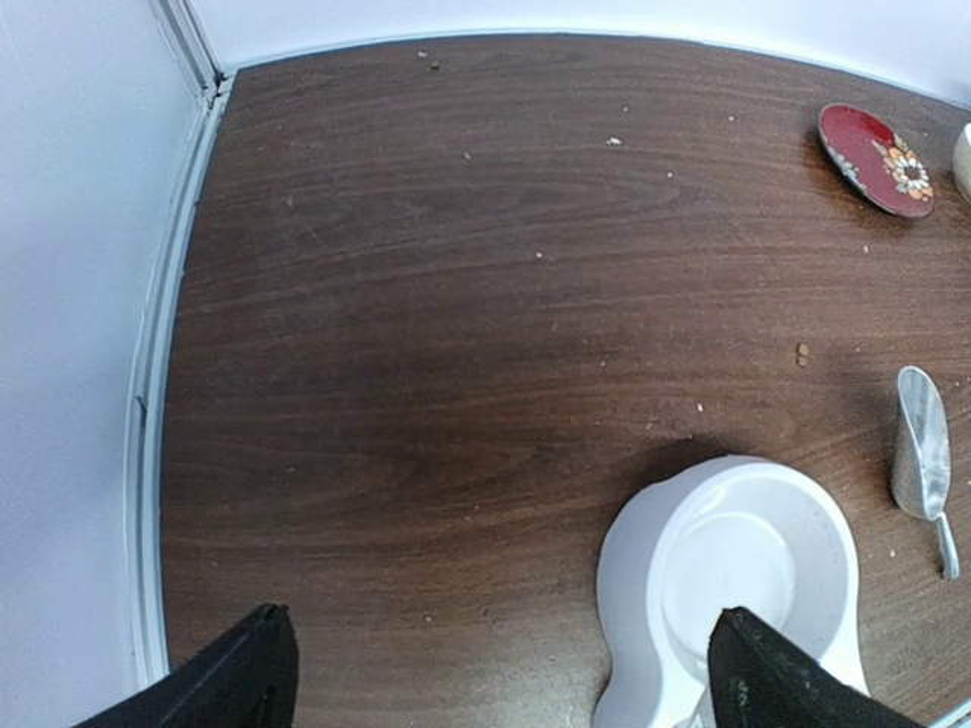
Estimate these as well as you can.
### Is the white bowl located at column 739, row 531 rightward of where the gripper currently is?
yes

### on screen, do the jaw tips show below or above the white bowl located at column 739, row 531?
below

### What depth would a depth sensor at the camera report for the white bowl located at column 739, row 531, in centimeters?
approximately 28.1 cm

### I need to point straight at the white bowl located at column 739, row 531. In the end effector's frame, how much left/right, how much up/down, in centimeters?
14.5 cm to the right and 11.5 cm down

